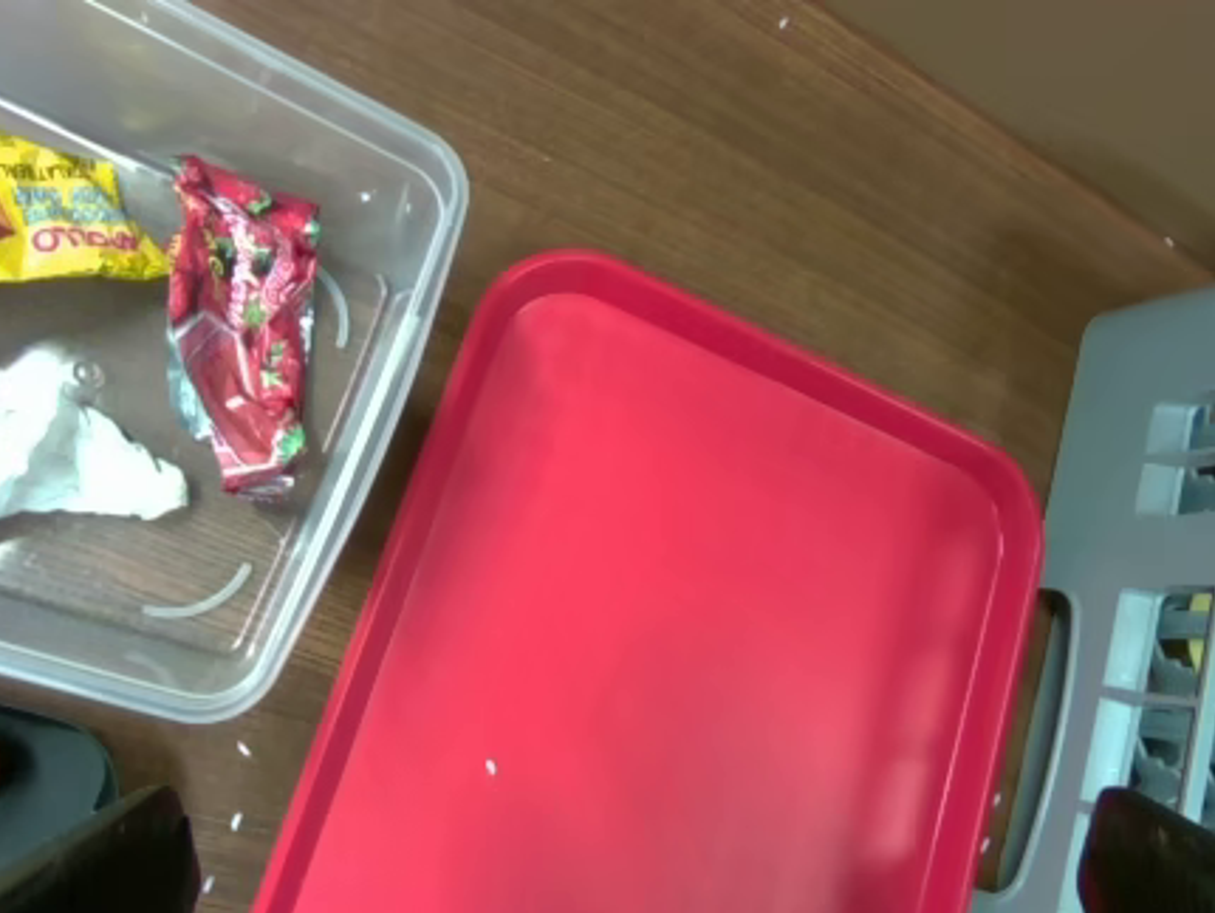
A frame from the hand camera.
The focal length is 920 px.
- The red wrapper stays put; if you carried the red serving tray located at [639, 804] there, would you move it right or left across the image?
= left
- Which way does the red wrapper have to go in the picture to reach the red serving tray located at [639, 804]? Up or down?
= down
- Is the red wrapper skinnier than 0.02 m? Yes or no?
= No
